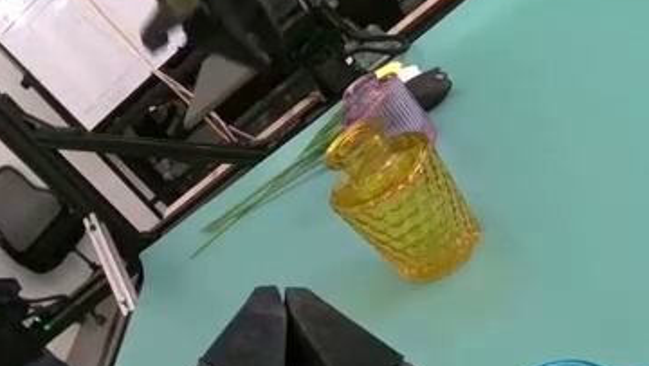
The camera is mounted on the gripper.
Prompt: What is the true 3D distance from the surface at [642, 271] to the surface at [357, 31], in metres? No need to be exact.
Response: 0.55

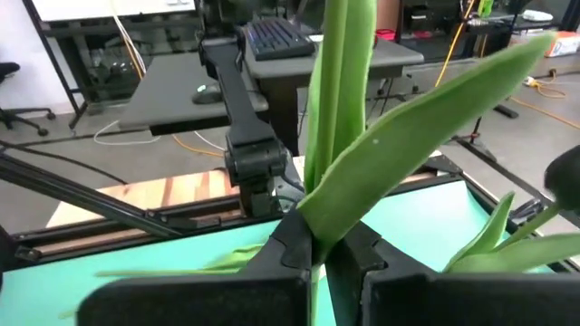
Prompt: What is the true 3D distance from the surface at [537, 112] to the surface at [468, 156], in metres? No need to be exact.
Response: 1.14

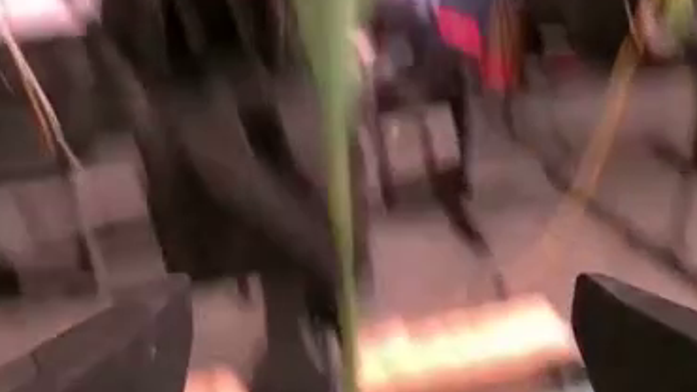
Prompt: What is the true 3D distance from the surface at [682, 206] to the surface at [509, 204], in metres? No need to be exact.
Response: 0.79

